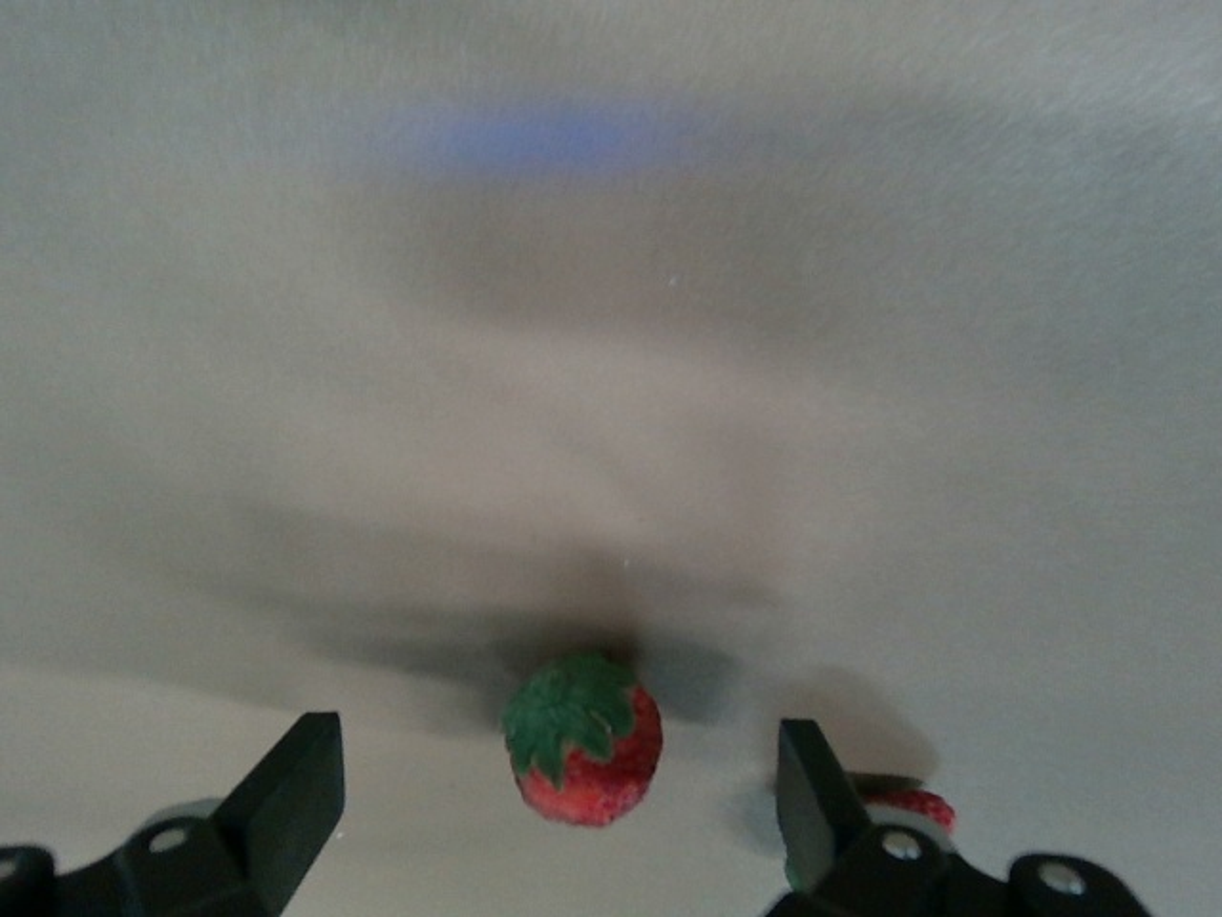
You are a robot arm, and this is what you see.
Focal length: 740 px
The physical width of the strawberry at column 583, row 726 comes out to 0.031 m.
The strawberry at column 583, row 726 appears at a camera distance of 0.138 m.
